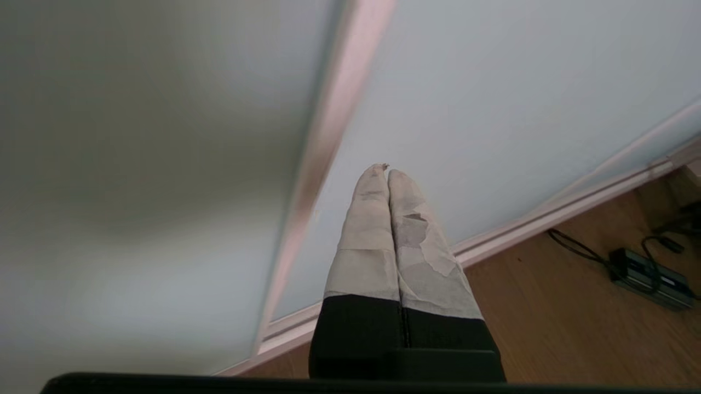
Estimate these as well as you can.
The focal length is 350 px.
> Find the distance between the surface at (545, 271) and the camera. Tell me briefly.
That's 32.3 inches.
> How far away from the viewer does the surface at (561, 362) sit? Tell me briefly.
It's about 28.4 inches away.
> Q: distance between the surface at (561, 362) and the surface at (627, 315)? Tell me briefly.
Close to 8.3 inches.
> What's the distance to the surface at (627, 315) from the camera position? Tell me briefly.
Maybe 31.0 inches.
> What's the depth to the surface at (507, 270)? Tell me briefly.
Looks like 32.1 inches.
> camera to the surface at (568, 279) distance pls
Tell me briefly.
32.0 inches.
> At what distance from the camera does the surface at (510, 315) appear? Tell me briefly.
I'd say 30.4 inches.
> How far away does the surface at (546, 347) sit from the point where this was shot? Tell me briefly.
29.0 inches, roughly.
